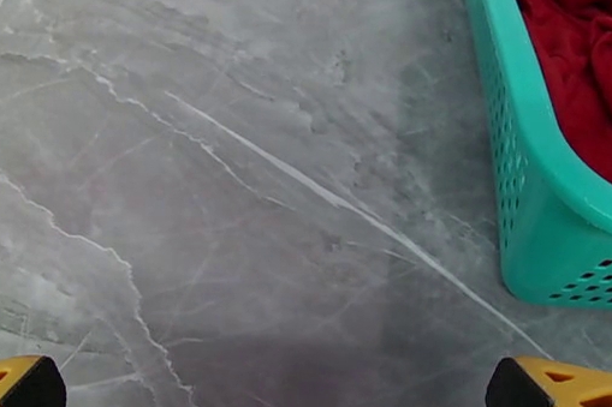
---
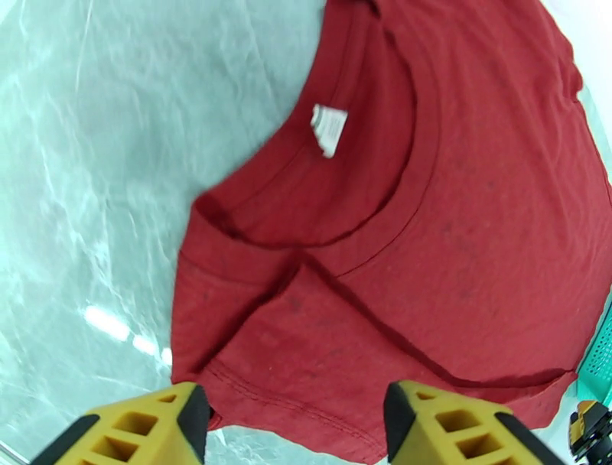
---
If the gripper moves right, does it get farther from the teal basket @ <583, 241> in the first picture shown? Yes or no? No
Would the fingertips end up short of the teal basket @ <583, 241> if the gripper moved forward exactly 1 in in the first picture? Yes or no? Yes
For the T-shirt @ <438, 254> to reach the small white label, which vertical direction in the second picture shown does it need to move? up
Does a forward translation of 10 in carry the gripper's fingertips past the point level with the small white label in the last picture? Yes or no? Yes
